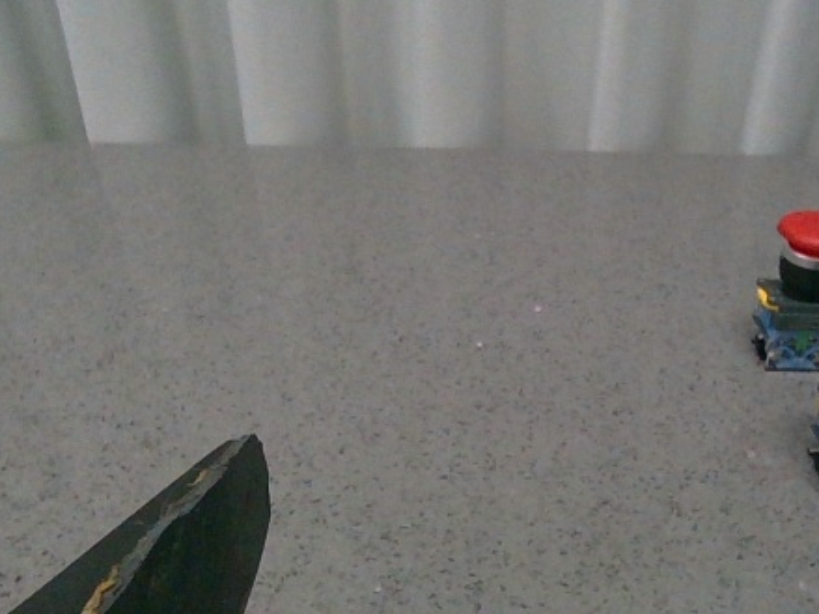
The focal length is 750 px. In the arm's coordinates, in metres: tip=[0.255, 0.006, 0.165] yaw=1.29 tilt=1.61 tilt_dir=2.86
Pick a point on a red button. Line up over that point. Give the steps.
Red button: pixel (818, 234)
Going straight down, the gripper lands: below the image
Error right in the image ≈ 0.145 m
Error up in the image ≈ 0.244 m
Image right, in the arm's axes = (cos(yaw), sin(yaw)) = (cos(1.29), sin(1.29)) = (0.277, 0.961)
Image up, in the arm's axes = (-sin(yaw), cos(yaw)) = (-0.961, 0.277)
Move = error right × image right + error up × image up = 0.145 × (0.277, 0.961) + 0.244 × (-0.961, 0.277) = (-0.194, 0.207) m
Target = tip + move = (0.255, 0.006) + (-0.194, 0.207) = (0.061, 0.213) m
Distance to move = √((-0.194)² + 0.207²) = 0.284 m
Already lined up (within 0.02 m)? 0.284 ≥ 0.02, so no
